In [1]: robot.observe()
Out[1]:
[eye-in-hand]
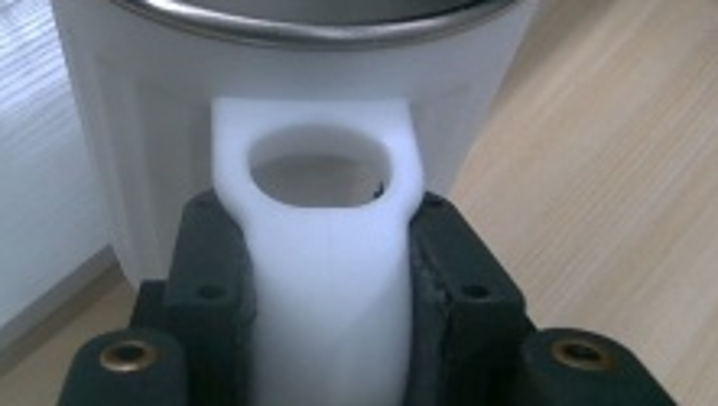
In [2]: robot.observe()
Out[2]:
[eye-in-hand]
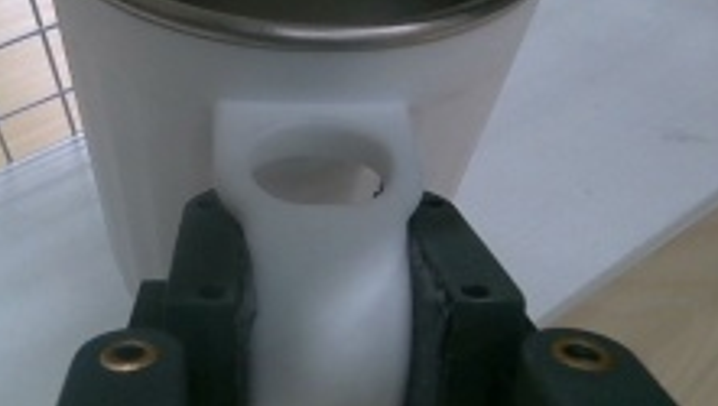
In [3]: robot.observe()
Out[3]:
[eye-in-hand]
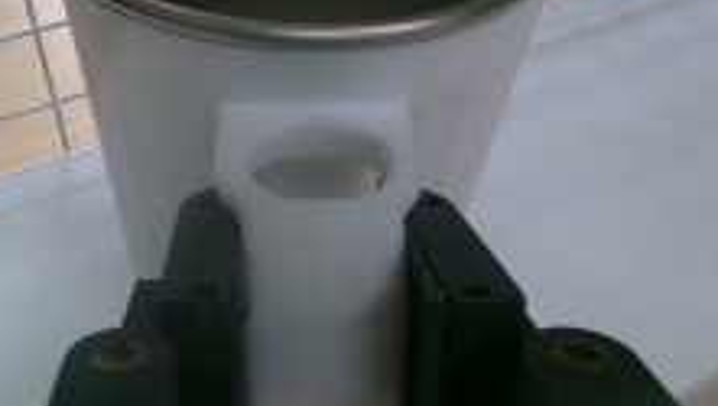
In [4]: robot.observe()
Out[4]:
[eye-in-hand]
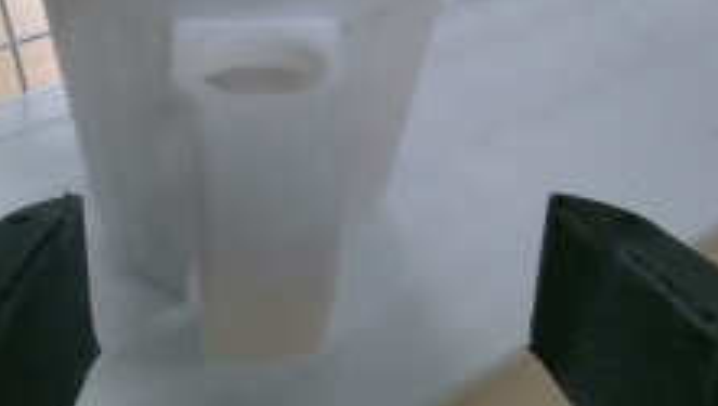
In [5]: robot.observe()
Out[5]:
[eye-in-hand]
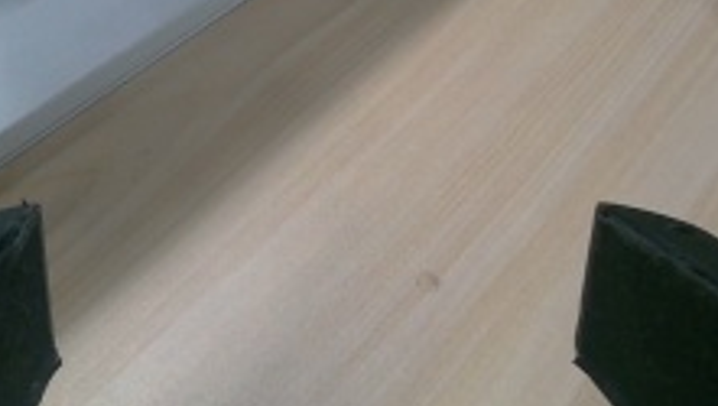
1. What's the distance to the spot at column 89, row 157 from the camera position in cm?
Maybe 18.7 cm.
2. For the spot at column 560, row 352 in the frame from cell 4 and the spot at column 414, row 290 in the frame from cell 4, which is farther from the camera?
The spot at column 414, row 290 in the frame from cell 4 is the farther one.
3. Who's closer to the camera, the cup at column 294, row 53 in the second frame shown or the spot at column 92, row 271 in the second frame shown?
The cup at column 294, row 53 in the second frame shown, I think.
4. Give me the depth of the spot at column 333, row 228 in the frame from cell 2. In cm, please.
It's roughly 8.5 cm from the lens.
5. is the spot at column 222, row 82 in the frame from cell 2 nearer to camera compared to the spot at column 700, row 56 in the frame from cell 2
Yes
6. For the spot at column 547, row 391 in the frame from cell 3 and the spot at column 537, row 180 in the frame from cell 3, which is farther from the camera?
The spot at column 537, row 180 in the frame from cell 3 lies farther out.
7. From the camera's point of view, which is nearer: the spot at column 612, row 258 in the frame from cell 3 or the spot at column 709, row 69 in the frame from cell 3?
Going with the spot at column 612, row 258 in the frame from cell 3.
